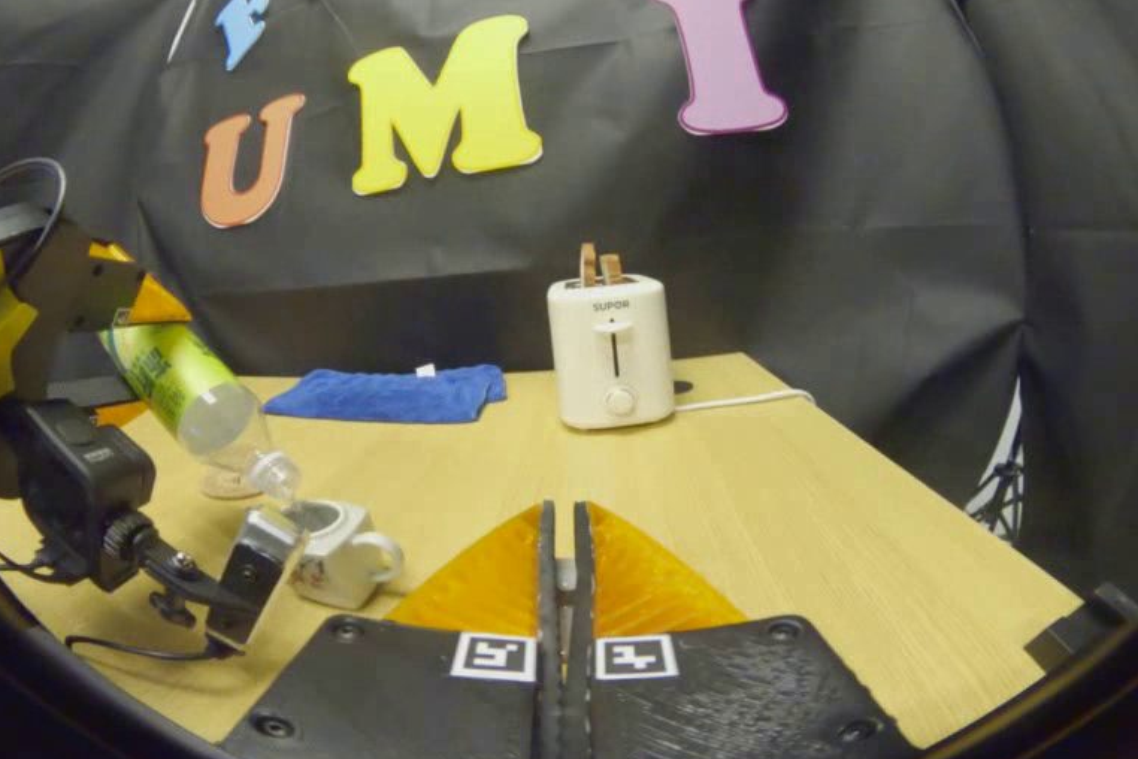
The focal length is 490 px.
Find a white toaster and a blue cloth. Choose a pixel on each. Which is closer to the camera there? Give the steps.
White toaster: at (604, 317), depth: about 49.3 cm
Blue cloth: at (378, 399), depth: about 65.1 cm
Compare the depths: 49.3 < 65.1
Answer: white toaster
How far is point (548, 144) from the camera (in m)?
0.711
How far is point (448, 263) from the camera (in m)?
0.784
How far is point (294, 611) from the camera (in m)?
0.210
